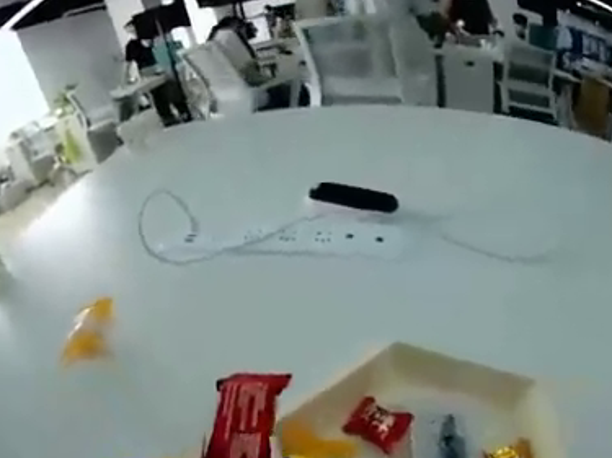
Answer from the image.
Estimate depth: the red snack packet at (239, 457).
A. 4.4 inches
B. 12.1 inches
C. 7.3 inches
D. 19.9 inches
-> A
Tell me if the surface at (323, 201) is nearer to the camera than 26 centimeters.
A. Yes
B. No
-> B
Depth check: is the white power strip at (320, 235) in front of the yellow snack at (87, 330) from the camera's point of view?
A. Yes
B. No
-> B
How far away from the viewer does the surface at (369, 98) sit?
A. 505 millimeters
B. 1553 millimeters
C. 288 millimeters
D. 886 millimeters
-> B
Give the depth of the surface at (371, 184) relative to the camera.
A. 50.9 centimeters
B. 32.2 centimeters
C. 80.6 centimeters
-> A
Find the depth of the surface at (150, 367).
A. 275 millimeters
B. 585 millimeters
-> A
